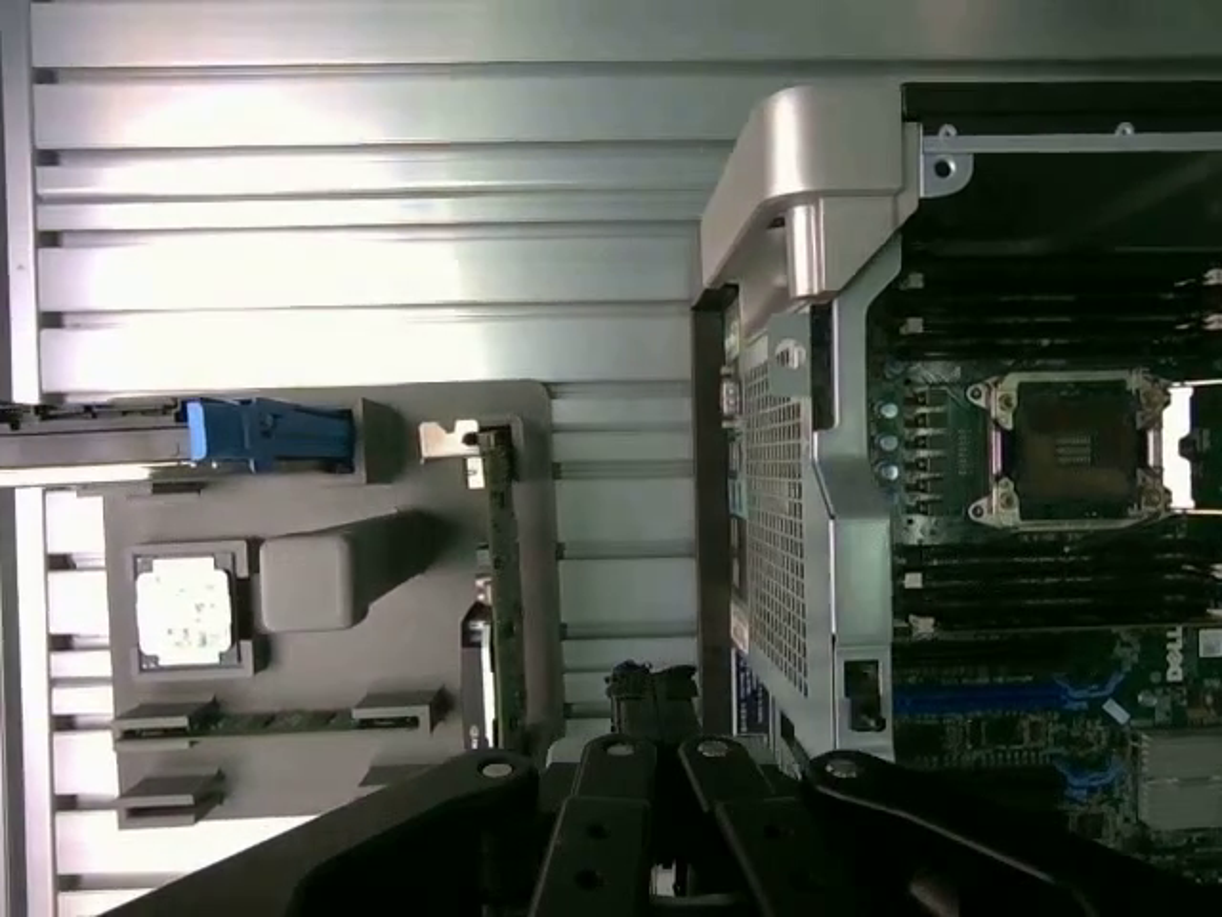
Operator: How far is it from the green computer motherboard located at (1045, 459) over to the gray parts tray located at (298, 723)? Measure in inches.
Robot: The vector from the green computer motherboard located at (1045, 459) to the gray parts tray located at (298, 723) has a length of 14.9in.
